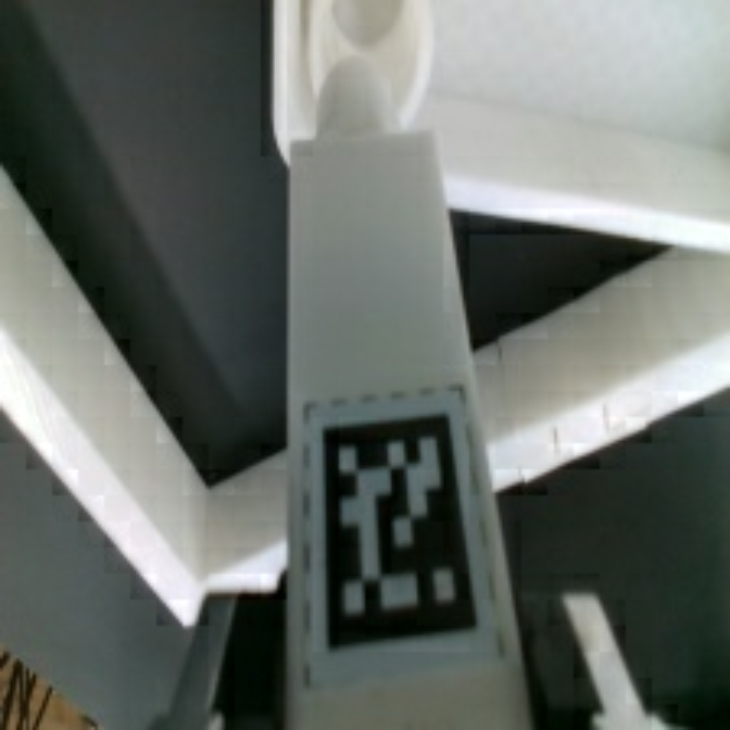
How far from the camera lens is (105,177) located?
18.4 cm

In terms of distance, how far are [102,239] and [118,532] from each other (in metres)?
0.074

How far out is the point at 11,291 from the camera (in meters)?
0.177

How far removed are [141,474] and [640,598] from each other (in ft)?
1.006

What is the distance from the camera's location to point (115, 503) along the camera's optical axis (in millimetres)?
216

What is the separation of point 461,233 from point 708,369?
99 mm

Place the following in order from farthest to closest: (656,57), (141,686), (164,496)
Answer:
(141,686), (164,496), (656,57)

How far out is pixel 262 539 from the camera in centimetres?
24.2

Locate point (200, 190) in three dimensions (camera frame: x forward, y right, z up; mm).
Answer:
(188, -62, 35)

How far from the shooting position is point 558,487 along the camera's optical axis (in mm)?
281

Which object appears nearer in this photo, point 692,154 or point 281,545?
point 692,154

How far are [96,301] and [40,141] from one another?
4.2 cm

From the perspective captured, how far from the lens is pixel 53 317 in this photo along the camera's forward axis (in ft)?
0.628

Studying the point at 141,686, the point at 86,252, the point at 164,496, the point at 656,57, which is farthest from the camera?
the point at 141,686

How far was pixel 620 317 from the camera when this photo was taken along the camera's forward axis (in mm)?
210

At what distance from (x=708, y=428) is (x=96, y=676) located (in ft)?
1.247

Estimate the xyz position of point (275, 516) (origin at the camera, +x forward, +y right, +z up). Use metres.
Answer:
(0.244, -0.045, -0.042)

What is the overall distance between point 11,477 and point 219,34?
179 mm

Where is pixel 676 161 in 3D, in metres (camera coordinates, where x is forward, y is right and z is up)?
(0.182, 0.108, 0.039)

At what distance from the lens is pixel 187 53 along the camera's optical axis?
0.166 meters

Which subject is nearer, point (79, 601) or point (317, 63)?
point (317, 63)

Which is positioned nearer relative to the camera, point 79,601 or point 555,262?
point 555,262

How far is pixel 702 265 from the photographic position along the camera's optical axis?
0.669 feet
